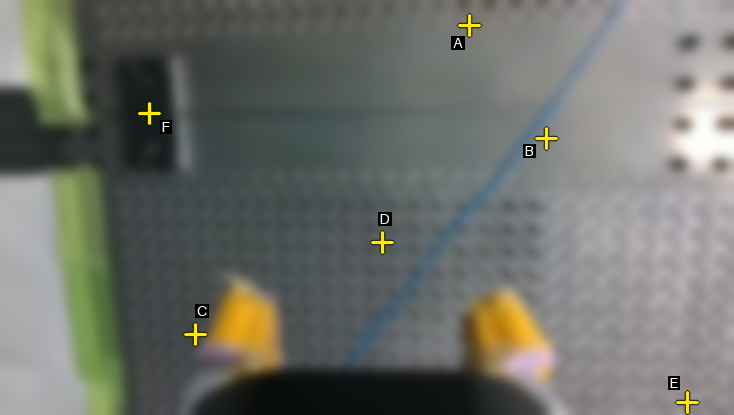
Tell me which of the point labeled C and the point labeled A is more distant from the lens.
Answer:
point labeled C
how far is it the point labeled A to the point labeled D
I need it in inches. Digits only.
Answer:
7.6
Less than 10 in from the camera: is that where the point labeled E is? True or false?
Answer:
false
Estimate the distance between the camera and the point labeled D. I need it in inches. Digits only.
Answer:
19.7
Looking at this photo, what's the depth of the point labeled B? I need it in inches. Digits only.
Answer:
18.2
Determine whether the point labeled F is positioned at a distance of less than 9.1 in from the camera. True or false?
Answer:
false
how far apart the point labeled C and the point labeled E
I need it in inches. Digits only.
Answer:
17.4
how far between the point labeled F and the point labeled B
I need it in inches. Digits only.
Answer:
13.5
